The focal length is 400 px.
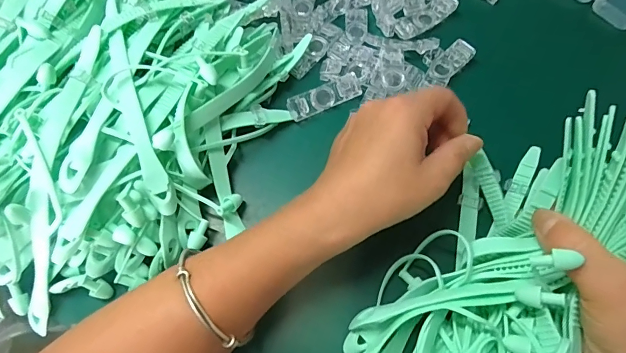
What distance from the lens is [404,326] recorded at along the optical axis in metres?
0.258

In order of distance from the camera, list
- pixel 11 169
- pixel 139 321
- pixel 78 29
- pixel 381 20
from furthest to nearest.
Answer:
pixel 381 20 > pixel 78 29 > pixel 11 169 > pixel 139 321

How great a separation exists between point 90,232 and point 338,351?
17.8 centimetres

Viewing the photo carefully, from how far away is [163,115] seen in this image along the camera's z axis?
11.16 inches

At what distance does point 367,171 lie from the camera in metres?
0.226

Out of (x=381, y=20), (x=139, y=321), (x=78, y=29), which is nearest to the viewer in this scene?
(x=139, y=321)

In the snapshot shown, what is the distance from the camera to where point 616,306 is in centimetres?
19.3

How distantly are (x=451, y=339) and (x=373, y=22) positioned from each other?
26.3 centimetres

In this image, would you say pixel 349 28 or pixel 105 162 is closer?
pixel 105 162

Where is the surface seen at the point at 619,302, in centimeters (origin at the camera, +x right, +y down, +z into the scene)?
(14.6, 6.0, 19.3)

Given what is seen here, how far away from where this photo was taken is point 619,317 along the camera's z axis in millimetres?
193

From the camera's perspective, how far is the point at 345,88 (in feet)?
1.080

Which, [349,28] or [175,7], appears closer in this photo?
[175,7]

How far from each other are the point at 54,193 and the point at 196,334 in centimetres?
13.3

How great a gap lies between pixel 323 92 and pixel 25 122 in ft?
0.680

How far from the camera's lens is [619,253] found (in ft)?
0.674

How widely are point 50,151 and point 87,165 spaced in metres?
0.026

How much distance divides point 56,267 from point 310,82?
23.5cm

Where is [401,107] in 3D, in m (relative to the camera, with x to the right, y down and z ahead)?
(0.051, -0.040, 0.233)

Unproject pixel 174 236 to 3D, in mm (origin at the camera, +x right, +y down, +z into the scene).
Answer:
(-95, 41, 277)

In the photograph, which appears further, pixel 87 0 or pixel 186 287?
pixel 87 0

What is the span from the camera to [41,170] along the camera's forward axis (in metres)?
0.256

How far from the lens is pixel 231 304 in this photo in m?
0.221
